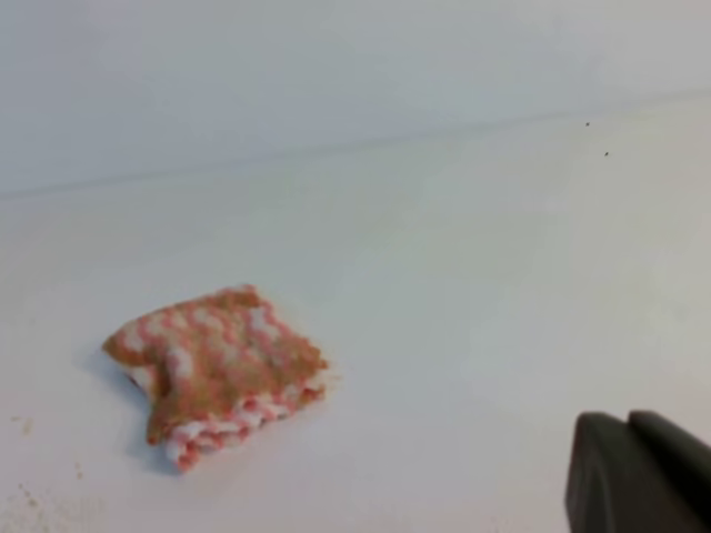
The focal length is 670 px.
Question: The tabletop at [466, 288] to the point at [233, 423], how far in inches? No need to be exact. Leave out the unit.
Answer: 7

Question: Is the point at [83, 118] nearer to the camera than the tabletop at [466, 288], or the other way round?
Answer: tabletop at [466, 288]

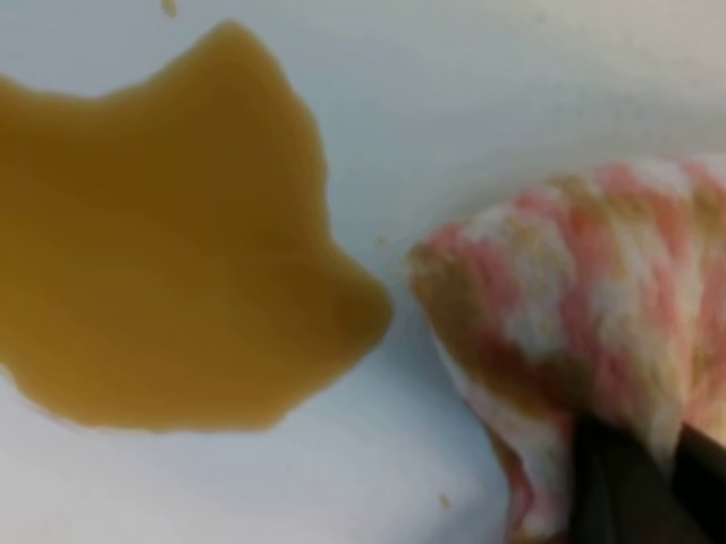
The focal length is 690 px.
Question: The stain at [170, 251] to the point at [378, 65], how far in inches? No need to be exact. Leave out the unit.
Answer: 2

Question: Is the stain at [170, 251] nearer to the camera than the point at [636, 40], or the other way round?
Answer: stain at [170, 251]

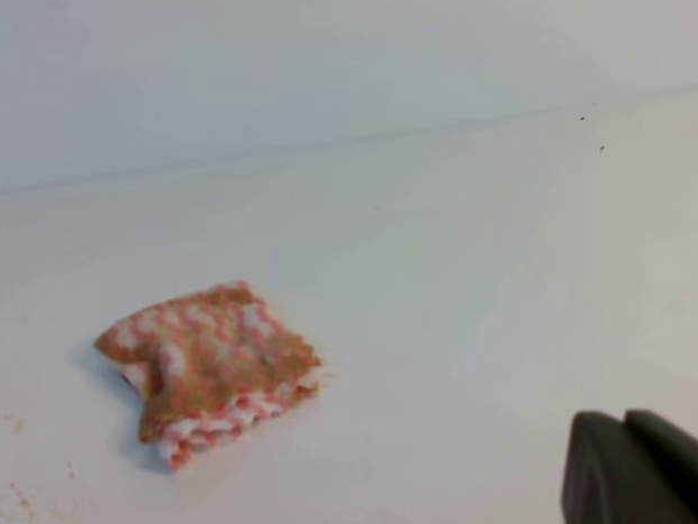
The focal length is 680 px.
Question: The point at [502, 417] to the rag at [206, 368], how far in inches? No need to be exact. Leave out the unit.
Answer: 6

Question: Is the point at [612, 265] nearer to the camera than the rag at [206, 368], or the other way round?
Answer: rag at [206, 368]

